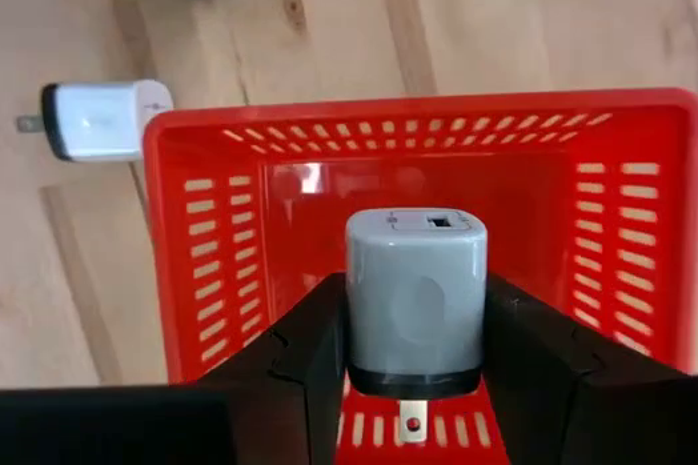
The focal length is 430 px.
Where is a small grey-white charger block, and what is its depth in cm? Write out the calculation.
Position in the image: (416, 299)
Opposite edges: (348, 303), (484, 303)
Span in pixels = 484 - 348 = 136 px
Real span ≈ 2.6 cm
Depth = focal length × real span / span in pixels = 430 × 2.6 / 136 = 8.2 cm
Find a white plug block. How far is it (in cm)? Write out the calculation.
Position in the image: (99, 119)
Opposite edges: (94, 83), (94, 160)
Span in pixels = 160 - 83 = 77 px
Real span ≈ 2.8 cm
Depth = focal length × real span / span in pixels = 430 × 2.8 / 77 = 15.6 cm
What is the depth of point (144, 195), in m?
0.19
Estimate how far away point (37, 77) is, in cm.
18.1
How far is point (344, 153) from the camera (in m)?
0.17
